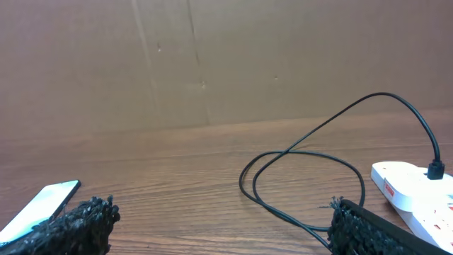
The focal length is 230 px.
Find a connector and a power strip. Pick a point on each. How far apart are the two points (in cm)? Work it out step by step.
Connector: at (436, 167), depth ~ 26.1 cm
Power strip: at (419, 195), depth ~ 25.7 cm
Offset in the image plane ~ 3.9 cm
Depth offset = 26.1 - 25.7 = 0.4 cm
Total distance = sqrt(offset in the image plane**2 + depth offset**2) = sqrt(3.9**2 + 0.4**2) = 3.9 cm
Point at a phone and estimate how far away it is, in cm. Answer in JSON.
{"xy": [44, 206], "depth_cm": 40.2}
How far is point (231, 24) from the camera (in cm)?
54.2
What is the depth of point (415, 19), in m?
0.49
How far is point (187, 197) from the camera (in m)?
0.39
